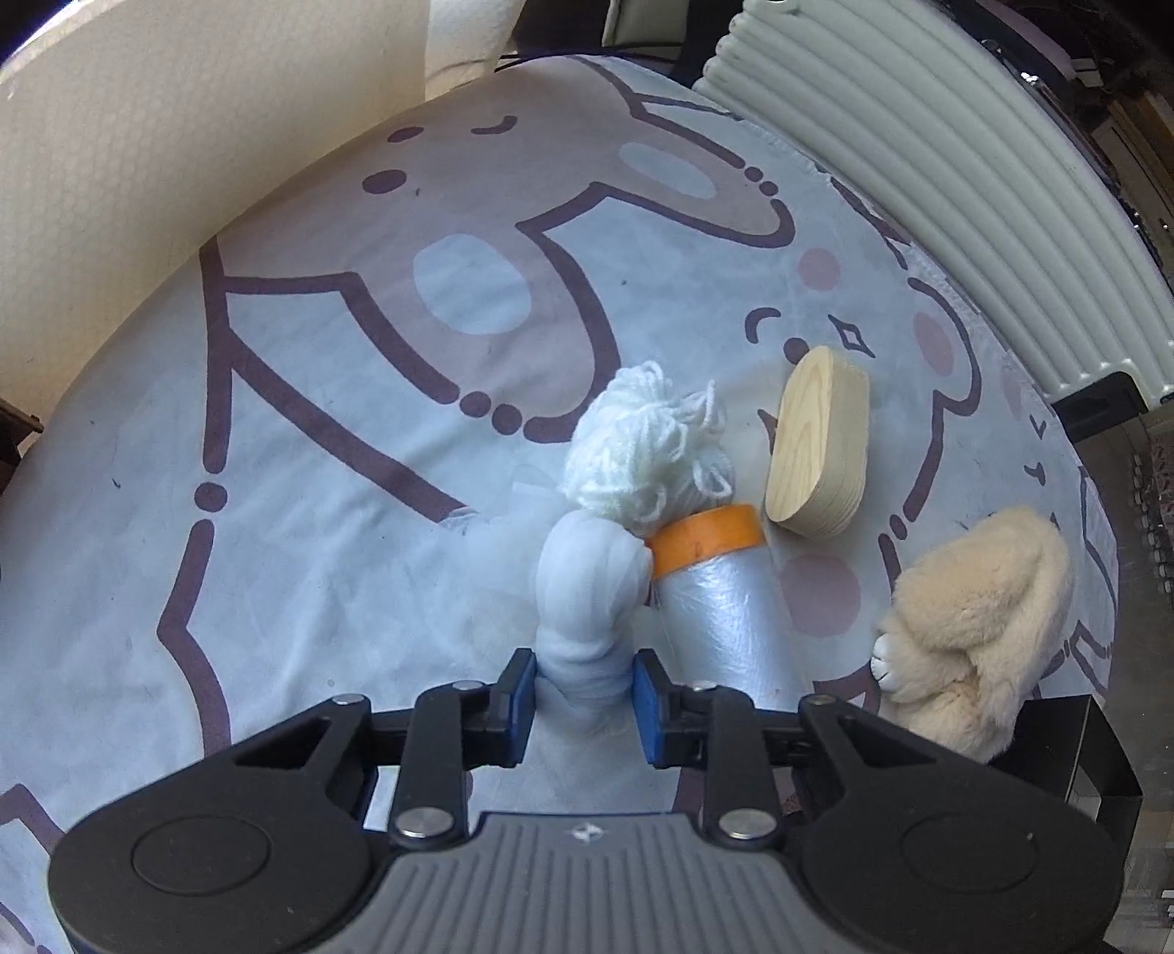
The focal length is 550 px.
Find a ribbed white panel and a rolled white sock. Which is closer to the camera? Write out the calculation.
Ribbed white panel: pixel (954, 184), depth ≈ 27.8 cm
Rolled white sock: pixel (588, 588), depth ≈ 13.5 cm
Depths: 13.5 < 27.8
Answer: rolled white sock
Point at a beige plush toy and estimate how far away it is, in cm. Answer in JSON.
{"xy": [976, 624], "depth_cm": 19.2}
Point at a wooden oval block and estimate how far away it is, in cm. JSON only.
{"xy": [819, 456], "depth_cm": 20.8}
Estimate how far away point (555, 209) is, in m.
0.256
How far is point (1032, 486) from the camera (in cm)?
33.0
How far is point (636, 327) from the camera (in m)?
0.246
